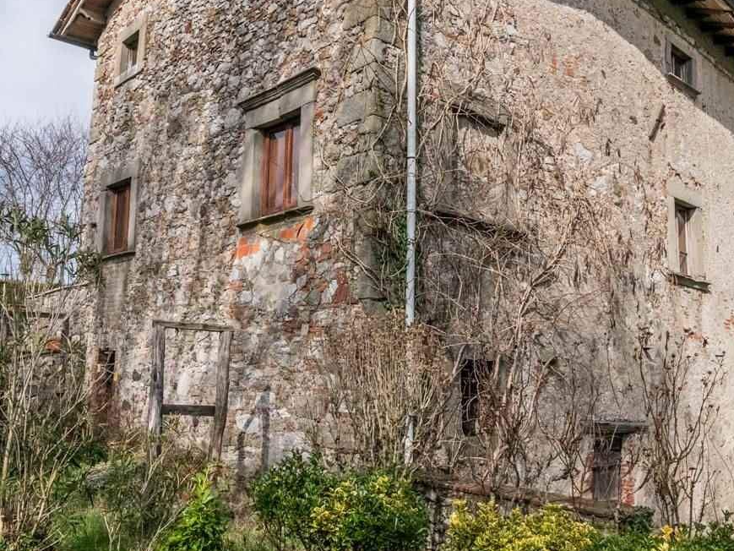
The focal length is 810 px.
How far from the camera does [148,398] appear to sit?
8169 mm

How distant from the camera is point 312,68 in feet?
23.8

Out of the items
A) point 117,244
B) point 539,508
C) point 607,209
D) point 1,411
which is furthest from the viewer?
point 117,244

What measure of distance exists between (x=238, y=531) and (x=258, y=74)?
13.9ft

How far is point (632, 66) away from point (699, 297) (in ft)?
10.2

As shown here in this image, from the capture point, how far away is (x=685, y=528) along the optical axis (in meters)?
4.34

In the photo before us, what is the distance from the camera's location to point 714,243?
11.1 meters

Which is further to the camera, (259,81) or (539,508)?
(259,81)

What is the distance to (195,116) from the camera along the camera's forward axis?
907cm

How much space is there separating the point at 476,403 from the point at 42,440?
3318 millimetres

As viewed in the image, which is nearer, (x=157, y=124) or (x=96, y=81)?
(x=157, y=124)

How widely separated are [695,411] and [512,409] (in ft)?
17.1

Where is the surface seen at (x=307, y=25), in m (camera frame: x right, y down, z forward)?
(-0.57, -2.36, 7.45)

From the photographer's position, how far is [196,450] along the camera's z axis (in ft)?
26.1

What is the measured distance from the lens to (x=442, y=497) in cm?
568

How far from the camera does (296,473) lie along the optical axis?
495 cm

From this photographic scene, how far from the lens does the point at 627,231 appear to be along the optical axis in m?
9.16

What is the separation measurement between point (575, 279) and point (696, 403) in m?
3.52

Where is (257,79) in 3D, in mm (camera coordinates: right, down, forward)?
(-1113, -1988, 8041)

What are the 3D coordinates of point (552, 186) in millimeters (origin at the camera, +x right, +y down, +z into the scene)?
(1809, -887, 7887)

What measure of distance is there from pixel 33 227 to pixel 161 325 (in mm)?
2283

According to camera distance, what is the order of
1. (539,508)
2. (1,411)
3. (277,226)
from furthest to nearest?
(277,226)
(1,411)
(539,508)

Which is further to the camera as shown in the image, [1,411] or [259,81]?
[259,81]
